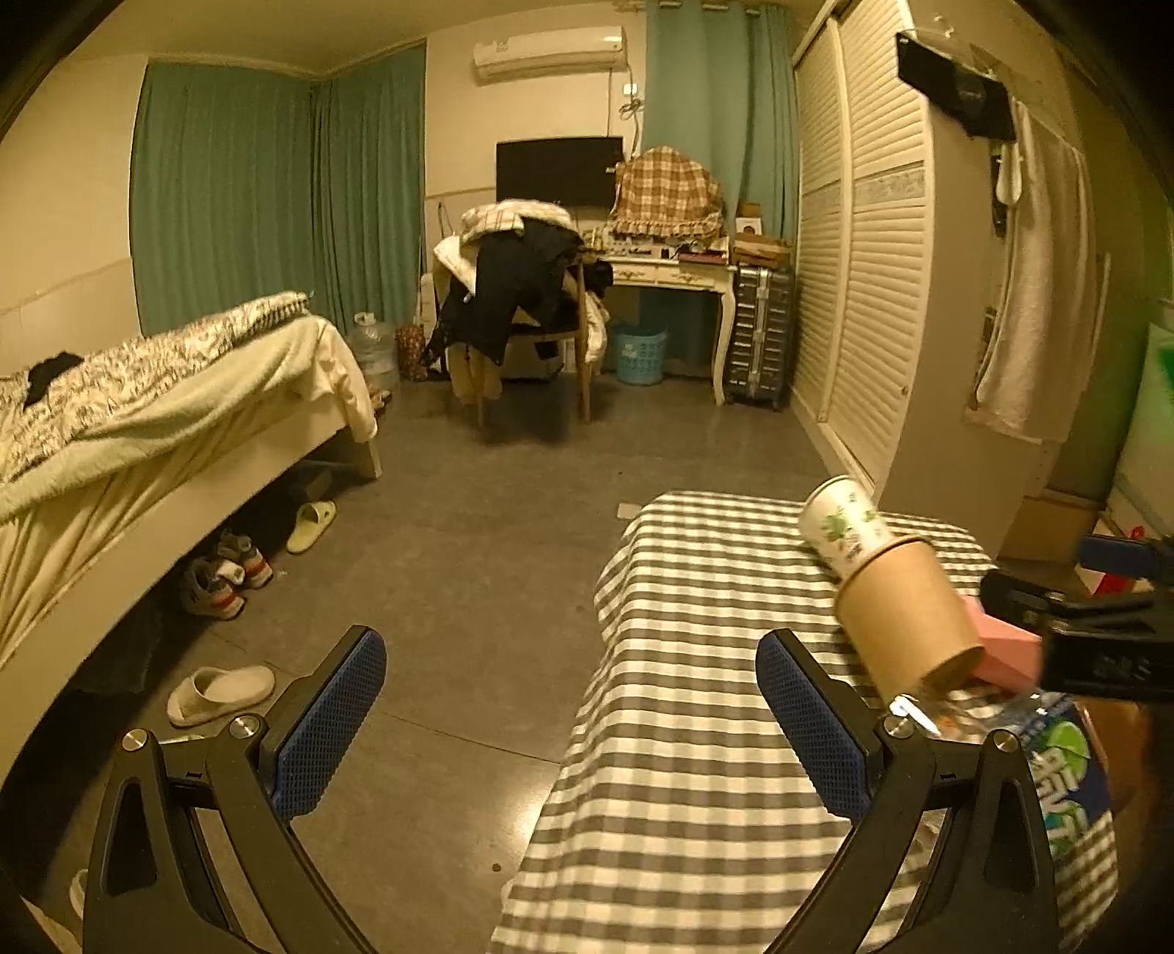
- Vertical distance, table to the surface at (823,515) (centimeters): 4.7
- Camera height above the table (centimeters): 21.7
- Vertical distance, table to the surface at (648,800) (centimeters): 0.0
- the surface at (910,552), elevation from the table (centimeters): 8.2
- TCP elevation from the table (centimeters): 11.8
